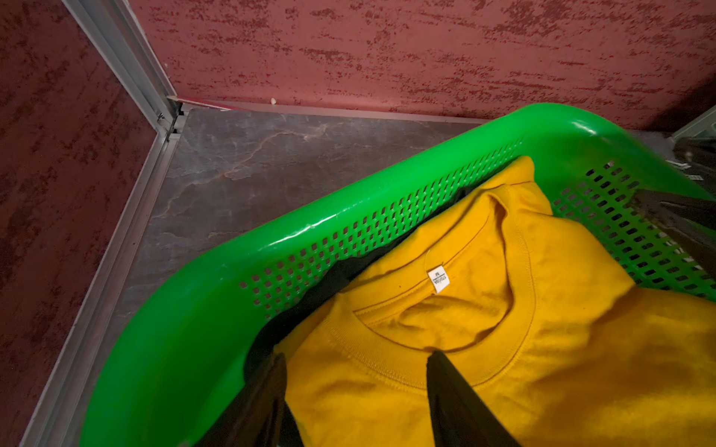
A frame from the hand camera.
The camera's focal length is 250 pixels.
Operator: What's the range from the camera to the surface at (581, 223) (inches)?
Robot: Maybe 9.1 in.
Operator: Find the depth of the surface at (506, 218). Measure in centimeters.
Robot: Roughly 21.1 cm from the viewpoint.
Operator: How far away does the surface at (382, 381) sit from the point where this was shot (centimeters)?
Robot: About 15.8 cm from the camera.
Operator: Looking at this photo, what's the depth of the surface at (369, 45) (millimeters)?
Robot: About 293 mm.
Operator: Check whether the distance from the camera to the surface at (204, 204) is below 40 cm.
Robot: yes
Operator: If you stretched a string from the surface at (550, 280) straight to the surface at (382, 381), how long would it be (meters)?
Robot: About 0.156 m, straight-line.
